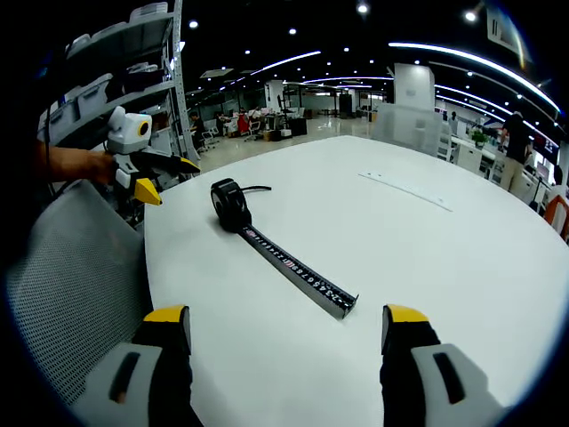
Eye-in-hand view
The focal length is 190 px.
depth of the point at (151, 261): 27 centimetres
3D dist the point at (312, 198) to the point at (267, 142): 433 centimetres
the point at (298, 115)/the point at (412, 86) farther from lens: the point at (298, 115)
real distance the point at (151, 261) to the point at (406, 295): 41 centimetres
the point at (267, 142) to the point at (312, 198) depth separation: 389 centimetres
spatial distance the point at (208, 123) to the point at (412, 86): 588 centimetres
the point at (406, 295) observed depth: 19 centimetres
